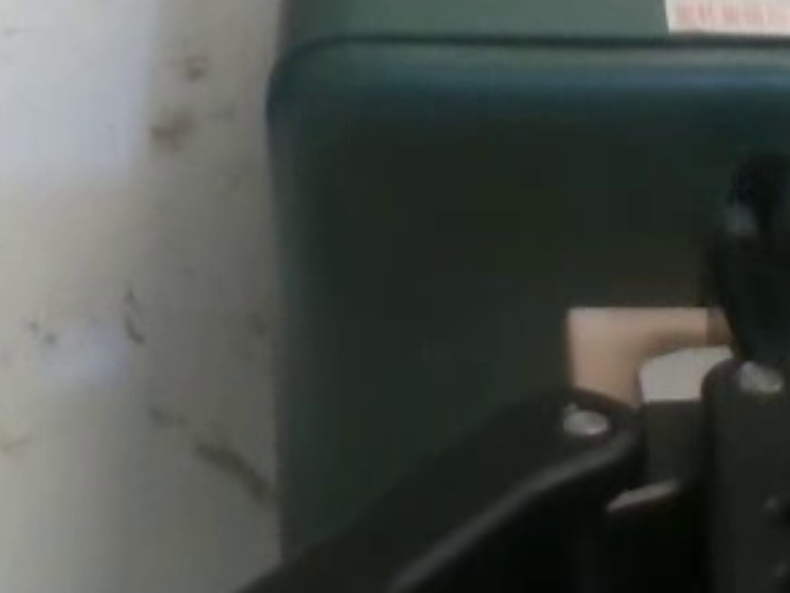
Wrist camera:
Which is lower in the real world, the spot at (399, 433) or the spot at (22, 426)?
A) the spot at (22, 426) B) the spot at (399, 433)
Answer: A
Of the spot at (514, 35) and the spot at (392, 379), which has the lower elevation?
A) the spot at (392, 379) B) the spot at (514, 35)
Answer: A
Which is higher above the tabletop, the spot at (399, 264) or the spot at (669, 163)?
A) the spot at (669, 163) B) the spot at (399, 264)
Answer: A
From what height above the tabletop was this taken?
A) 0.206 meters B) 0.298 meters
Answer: B
